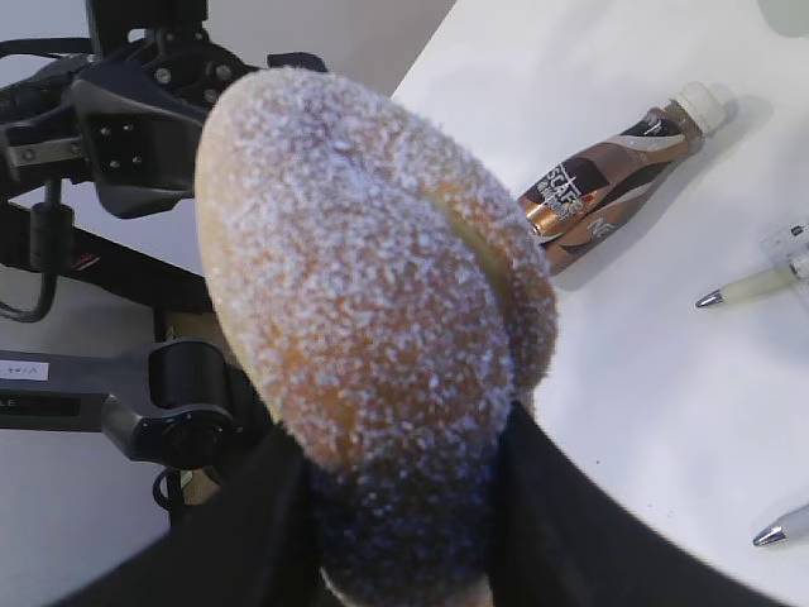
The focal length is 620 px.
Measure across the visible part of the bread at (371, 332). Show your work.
Actual size ≈ 4.8 cm
Edge pixels: (254, 382), (544, 261)
Apparent size = √((544 - 254)² + (382 - 261)²) = 314 px
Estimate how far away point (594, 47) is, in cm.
53.6
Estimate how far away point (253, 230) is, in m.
0.086
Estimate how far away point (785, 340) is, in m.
0.338
